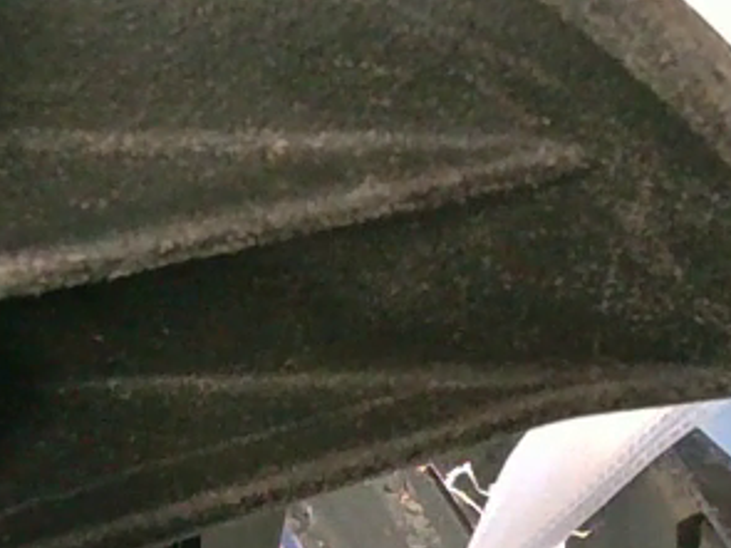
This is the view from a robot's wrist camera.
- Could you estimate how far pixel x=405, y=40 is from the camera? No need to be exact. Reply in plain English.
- Approximately 6 cm.
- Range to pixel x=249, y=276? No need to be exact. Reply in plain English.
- The camera is 7 cm from pixel x=249, y=276.
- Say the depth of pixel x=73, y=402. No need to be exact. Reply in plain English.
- 8 cm.
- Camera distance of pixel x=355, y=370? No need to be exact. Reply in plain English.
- Estimated at 8 cm.
